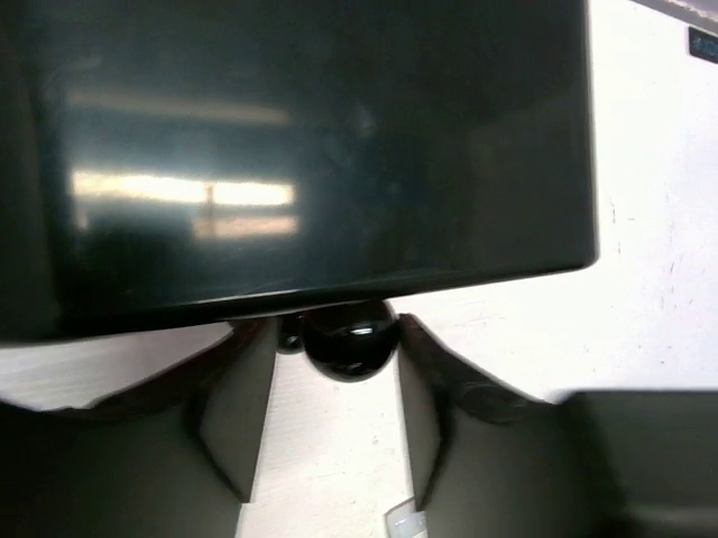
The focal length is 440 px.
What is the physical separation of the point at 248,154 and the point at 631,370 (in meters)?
0.52

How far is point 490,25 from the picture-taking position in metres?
0.12

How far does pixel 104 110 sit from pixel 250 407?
78mm

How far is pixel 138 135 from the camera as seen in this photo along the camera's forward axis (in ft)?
0.27

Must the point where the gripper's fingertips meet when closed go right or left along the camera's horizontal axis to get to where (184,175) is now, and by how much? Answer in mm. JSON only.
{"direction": "left", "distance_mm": 28}

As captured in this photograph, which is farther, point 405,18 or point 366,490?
point 366,490

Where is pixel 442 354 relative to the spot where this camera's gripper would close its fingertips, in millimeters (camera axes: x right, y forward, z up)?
(27, -46, -2)

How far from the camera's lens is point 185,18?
87 millimetres

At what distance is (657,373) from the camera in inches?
19.73

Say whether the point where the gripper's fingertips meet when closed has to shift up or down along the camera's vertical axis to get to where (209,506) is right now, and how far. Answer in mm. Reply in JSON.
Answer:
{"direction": "down", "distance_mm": 29}

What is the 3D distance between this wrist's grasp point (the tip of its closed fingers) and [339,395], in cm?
17.4

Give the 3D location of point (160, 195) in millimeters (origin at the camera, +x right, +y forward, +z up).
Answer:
(-37, 85, 15)

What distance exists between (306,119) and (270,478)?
257mm

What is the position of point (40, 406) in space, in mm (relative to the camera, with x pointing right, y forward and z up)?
(-162, 228, -70)

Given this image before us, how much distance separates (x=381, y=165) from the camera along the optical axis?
0.11 meters

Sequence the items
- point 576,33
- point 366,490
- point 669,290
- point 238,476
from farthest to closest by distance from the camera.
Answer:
point 669,290 → point 366,490 → point 576,33 → point 238,476

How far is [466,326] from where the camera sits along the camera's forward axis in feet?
1.19

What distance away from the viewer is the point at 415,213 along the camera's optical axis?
0.11 m

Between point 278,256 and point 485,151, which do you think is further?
point 485,151

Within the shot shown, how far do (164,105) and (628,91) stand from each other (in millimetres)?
539

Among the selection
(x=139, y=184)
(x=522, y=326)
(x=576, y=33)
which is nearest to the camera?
(x=139, y=184)

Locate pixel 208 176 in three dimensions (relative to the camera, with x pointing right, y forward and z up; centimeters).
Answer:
(-2.9, 8.9, 2.0)

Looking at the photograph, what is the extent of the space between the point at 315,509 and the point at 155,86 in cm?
29.5

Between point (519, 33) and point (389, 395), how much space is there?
0.26 meters

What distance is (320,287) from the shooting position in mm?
99

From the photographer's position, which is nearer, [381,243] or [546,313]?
[381,243]

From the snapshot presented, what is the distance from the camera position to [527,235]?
131 mm
